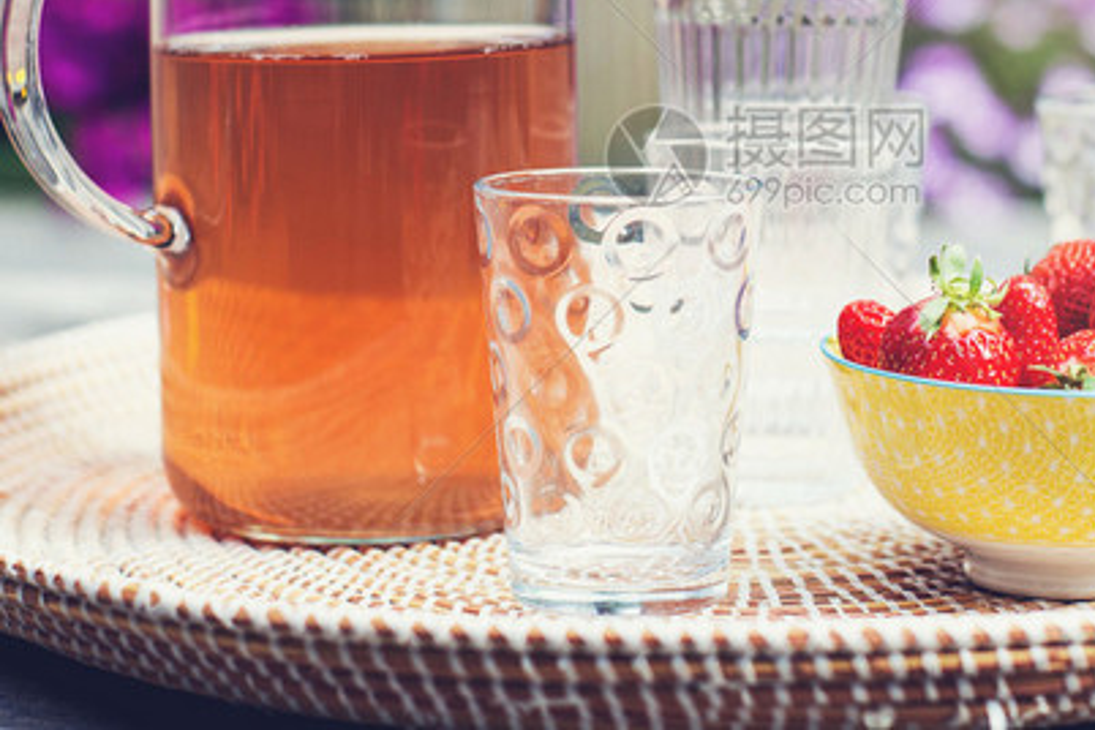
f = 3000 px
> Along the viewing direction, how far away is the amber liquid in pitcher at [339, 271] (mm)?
789 mm.
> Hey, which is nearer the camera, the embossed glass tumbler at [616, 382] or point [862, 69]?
The embossed glass tumbler at [616, 382].
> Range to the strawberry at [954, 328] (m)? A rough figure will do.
0.75 m.
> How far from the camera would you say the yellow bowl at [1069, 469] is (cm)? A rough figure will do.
74 cm.
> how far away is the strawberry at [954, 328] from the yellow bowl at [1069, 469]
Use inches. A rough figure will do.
2 in.
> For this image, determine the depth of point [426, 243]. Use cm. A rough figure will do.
79 cm.
